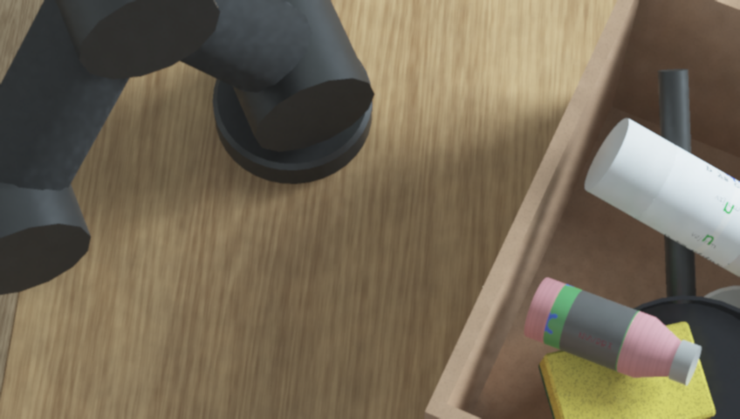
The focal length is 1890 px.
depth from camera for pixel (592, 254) 1.57 m
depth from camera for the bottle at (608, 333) 1.34 m
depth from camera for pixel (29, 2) 2.54 m
